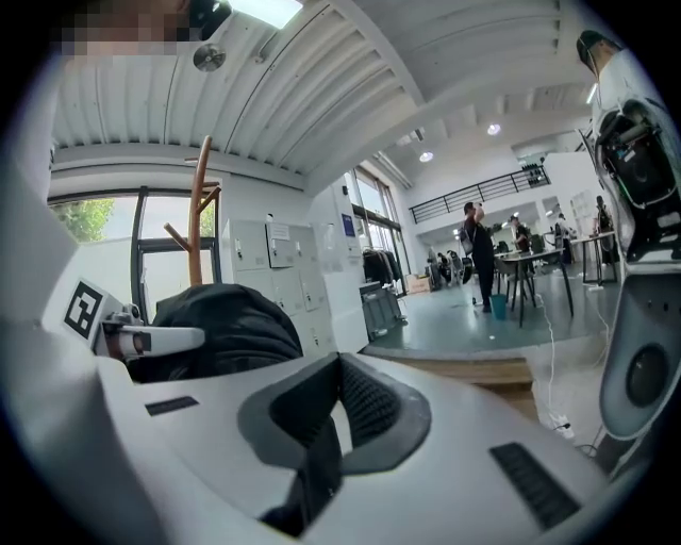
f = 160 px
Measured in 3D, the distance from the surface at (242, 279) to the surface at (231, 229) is 0.4 m.
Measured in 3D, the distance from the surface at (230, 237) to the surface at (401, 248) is 5.6 m.
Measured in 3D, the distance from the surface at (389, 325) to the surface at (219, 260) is 2.6 m.
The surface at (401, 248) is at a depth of 5.8 m.
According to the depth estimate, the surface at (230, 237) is 1.1 m from the camera.
